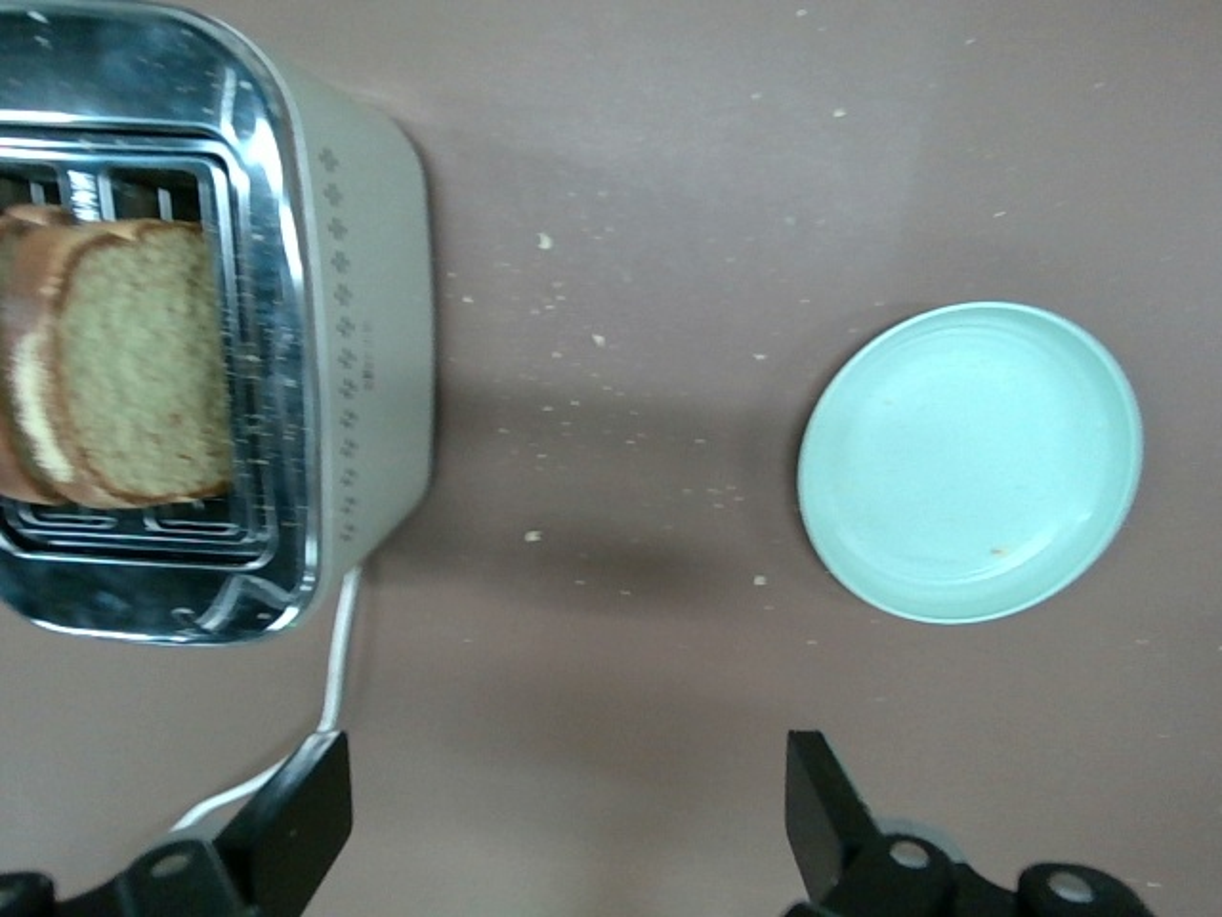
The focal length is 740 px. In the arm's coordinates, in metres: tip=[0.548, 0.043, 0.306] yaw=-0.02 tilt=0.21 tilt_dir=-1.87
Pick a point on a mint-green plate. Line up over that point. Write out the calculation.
Mint-green plate: at (970, 465)
Where the gripper would land: (629, 424)
Gap right in the image ≈ 0.214 m
Gap up in the image ≈ -0.026 m
Image right, in the arm's axes = (cos(yaw), sin(yaw)) = (cos(-0.02), sin(-0.02)) = (1.000, -0.020)
Image up, in the arm's axes = (-sin(yaw), cos(yaw)) = (0.020, 1.000)
Move = gap right * image right + gap up * image up = 0.214 * (1.000, -0.020) + (-0.026) * (0.020, 1.000) = (0.213, -0.030) m
Goal = tip + move = (0.548, 0.043) + (0.213, -0.030) = (0.761, 0.013) m
Length of the move = sqrt(0.213^2 + (-0.030)^2) = 0.215 m
Lined up before moving (within 0.02 m)? 0.215 >= 0.02, so no
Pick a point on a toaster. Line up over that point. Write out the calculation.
Toaster: at (363, 384)
Where the gripper would land: (629, 424)
Gap right in the image ≈ -0.114 m
Gap up in the image ≈ 0.049 m
Image right, in the arm's axes = (cos(yaw), sin(yaw)) = (cos(-0.02), sin(-0.02)) = (1.000, -0.020)
Image up, in the arm's axes = (-sin(yaw), cos(yaw)) = (0.020, 1.000)
Move = gap right * image right + gap up * image up = -0.114 * (1.000, -0.020) + 0.049 * (0.020, 1.000) = (-0.113, 0.051) m
Goal = tip + move = (0.548, 0.043) + (-0.113, 0.051) = (0.435, 0.094) m
Length of the move = sqrt((-0.113)^2 + 0.051^2) = 0.124 m
Lined up before moving (within 0.02 m)? 0.124 >= 0.02, so no
